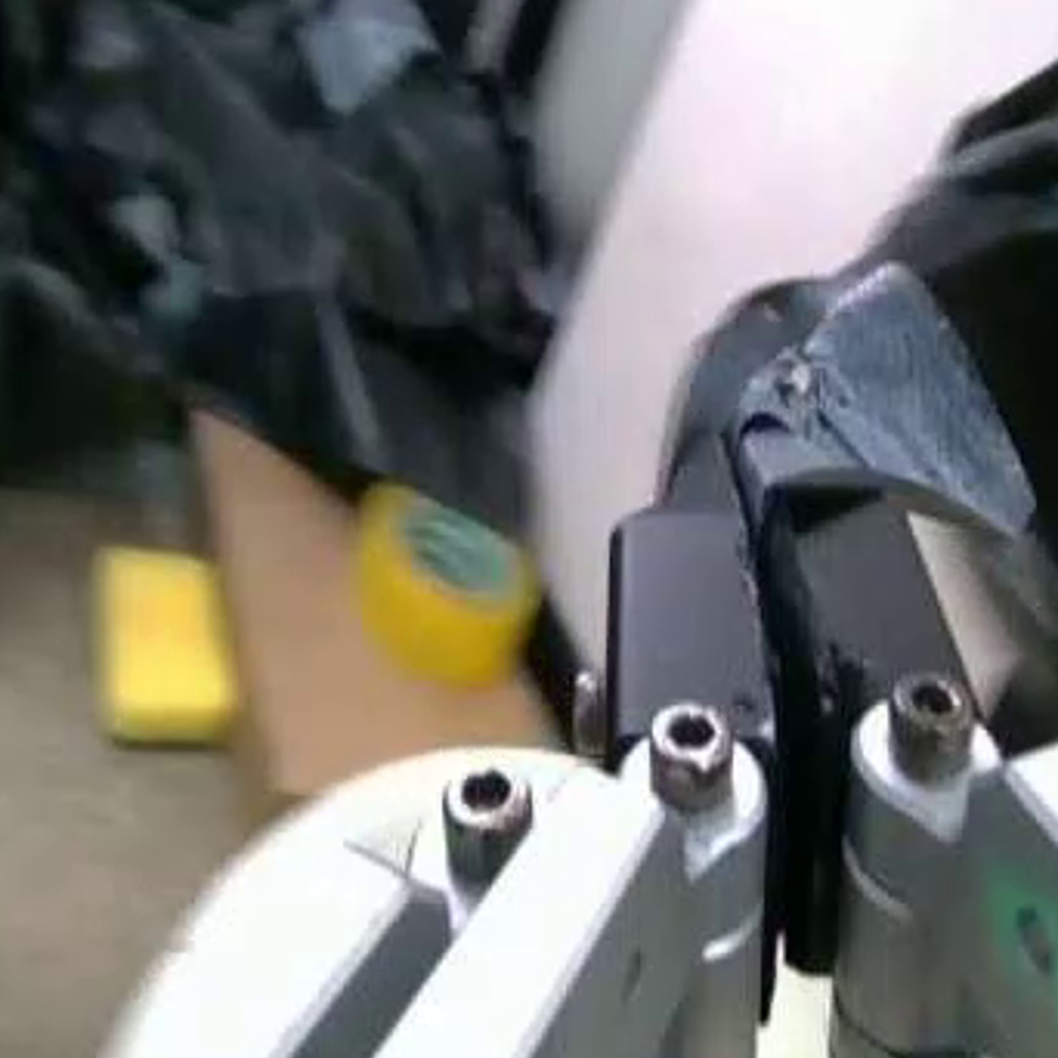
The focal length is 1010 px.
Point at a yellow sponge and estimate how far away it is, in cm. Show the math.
Position in the image: (168, 672)
Endpoints: (159, 551), (172, 742)
Apparent span = √((172 - 159)² + (742 - 551)²) = 191 px
Real span ≈ 11.5 cm
Distance from the camera = focal length · real span / apparent span = 1010 · 11.5 / 191 = 60.8 cm
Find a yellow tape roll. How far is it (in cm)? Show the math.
Position in the image: (443, 589)
Endpoints: (361, 558), (524, 634)
Apparent span = √((524 - 361)² + (634 - 558)²) = 180 px
Real span ≈ 12.0 cm
Distance from the camera = focal length · real span / apparent span = 1010 · 12.0 / 180 = 67.3 cm
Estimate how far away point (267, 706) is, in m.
0.597
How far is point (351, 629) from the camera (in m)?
0.685
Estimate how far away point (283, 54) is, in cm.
94.2
